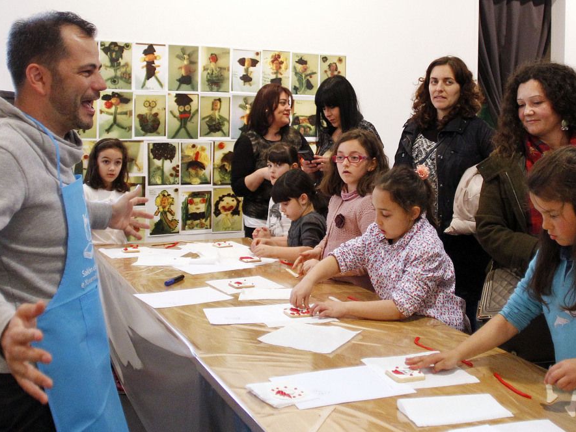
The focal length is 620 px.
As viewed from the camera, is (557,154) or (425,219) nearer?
(557,154)

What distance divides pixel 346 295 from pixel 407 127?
3.61 ft

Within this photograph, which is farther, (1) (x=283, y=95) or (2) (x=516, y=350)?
(1) (x=283, y=95)

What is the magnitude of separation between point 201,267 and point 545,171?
5.85 feet

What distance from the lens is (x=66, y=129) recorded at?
4.98 feet

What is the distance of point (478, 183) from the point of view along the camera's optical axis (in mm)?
2591

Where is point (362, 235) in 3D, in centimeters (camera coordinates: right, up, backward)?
(31, -8, -256)

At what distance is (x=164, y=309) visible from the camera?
2.21 metres

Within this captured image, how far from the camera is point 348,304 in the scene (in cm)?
206

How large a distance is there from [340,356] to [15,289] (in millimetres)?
833

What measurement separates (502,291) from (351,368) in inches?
32.3

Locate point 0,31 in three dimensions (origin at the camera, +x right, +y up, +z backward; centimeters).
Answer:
(-184, 118, -402)

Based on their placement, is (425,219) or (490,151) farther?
(490,151)

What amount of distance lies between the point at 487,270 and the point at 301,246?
3.44 ft

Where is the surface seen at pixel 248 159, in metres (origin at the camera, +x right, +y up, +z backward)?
(-0.24, 0.35, -3.86)

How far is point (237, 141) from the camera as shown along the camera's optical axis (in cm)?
391

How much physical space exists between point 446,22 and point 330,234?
2.84 metres

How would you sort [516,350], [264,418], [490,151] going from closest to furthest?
[264,418]
[516,350]
[490,151]

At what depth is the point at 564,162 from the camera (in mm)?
1564

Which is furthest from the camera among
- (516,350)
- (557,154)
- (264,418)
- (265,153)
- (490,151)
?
(265,153)

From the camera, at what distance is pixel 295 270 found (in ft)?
9.27

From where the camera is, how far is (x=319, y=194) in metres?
3.38

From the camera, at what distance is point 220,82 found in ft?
14.6
